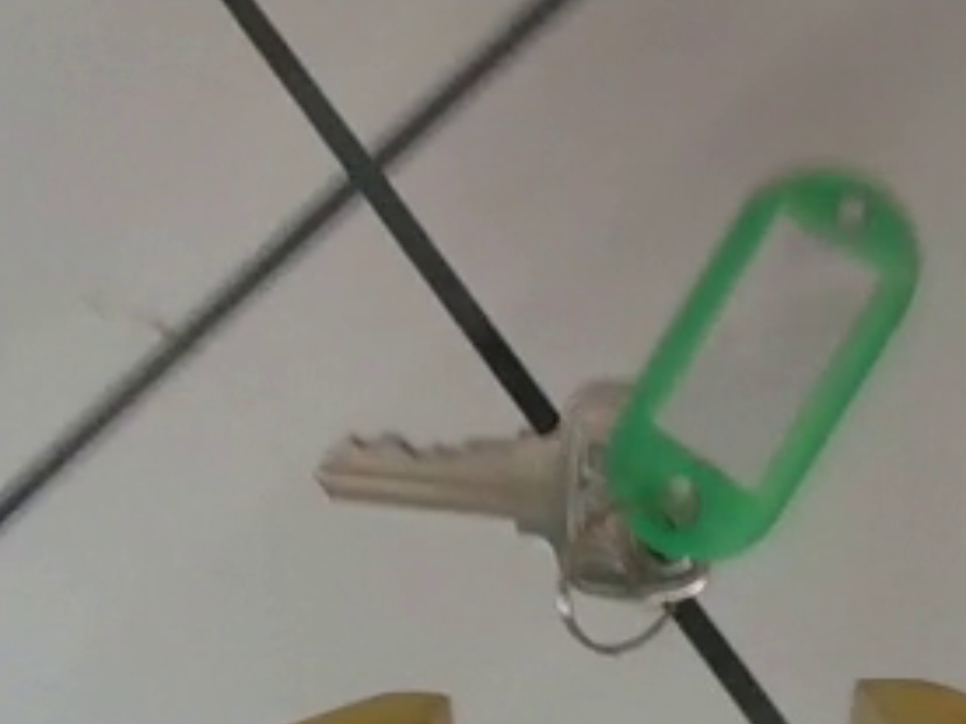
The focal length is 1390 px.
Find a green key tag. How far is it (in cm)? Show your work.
Position in the image: (789, 316)
Edge pixels: (646, 544), (872, 183)
Span in the image = sqrt((872 - 646)**2 + (544 - 183)**2) = 426 px
Physical span ~ 5.1 cm
Distance = focal length * physical span / span in the image = 1390 * 5.1 / 426 = 16.6 cm
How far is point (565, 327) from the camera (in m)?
0.17
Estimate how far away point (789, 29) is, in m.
0.16
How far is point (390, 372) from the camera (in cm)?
17.8
